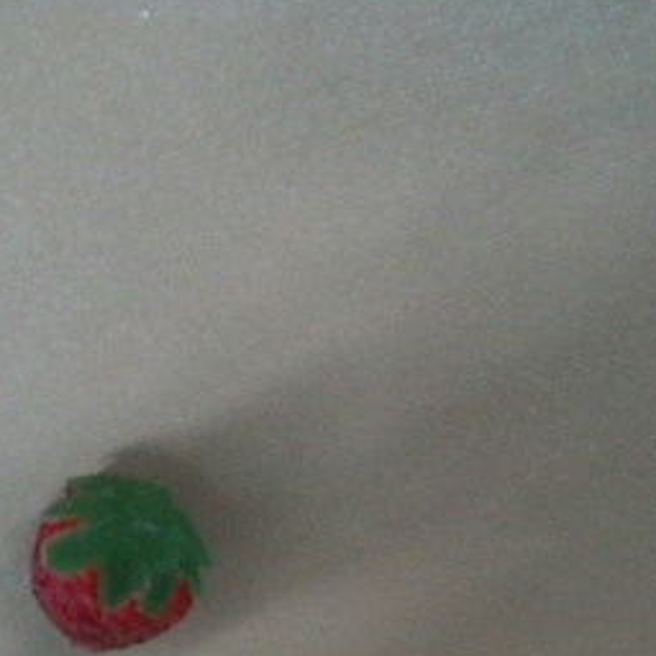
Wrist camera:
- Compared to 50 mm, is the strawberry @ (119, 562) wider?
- no
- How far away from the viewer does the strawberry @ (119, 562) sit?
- 16.4 cm
